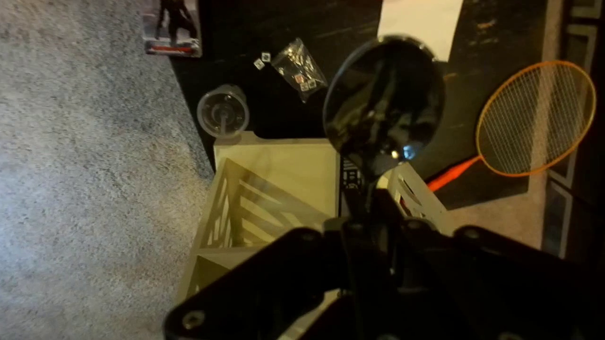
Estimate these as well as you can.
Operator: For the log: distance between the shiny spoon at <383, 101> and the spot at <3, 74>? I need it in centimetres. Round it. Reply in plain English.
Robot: The spot at <3, 74> lies at a distance from the shiny spoon at <383, 101> of about 140 cm.
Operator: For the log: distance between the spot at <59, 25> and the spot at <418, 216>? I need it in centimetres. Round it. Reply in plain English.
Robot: The spot at <418, 216> lies at a distance from the spot at <59, 25> of about 116 cm.
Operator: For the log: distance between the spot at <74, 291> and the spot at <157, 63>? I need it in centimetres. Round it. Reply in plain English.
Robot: The spot at <157, 63> lies at a distance from the spot at <74, 291> of about 110 cm.
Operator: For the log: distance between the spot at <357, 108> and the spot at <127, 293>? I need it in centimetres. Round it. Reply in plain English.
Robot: The spot at <127, 293> lies at a distance from the spot at <357, 108> of about 172 cm.
